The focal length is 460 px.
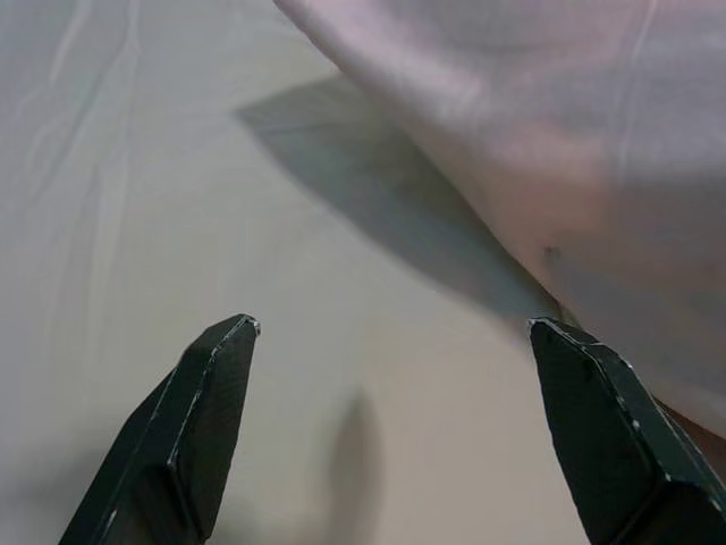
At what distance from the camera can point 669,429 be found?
0.069 m

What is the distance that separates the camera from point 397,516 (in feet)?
0.545

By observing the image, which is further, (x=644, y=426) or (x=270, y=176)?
(x=270, y=176)

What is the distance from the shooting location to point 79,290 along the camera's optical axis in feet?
0.712

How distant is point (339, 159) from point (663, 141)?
16.9 cm

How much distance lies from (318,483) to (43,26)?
377 millimetres

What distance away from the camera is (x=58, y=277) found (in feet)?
0.725

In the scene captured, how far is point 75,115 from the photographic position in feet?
0.933

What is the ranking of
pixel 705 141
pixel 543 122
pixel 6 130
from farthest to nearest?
pixel 6 130 → pixel 543 122 → pixel 705 141

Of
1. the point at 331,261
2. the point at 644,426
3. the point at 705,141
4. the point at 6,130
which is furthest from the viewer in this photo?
the point at 6,130

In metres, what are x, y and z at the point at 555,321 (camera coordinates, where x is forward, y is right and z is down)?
(0.102, 0.041, 0.010)

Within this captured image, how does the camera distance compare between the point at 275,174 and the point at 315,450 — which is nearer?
the point at 315,450

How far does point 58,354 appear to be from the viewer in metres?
0.200

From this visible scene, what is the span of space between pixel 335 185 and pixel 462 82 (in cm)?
9.9

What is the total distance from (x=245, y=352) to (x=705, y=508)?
0.278ft

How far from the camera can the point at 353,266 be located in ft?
0.725

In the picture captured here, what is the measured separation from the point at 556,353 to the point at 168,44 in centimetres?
33.6

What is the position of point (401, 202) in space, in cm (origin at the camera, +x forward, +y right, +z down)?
(23.9, 1.6, -3.7)

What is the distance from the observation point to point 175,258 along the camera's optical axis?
0.739 feet

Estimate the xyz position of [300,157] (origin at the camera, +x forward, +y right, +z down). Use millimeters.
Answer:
(258, -39, -65)

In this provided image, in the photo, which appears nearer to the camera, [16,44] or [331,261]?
[331,261]

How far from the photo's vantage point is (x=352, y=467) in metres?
0.175
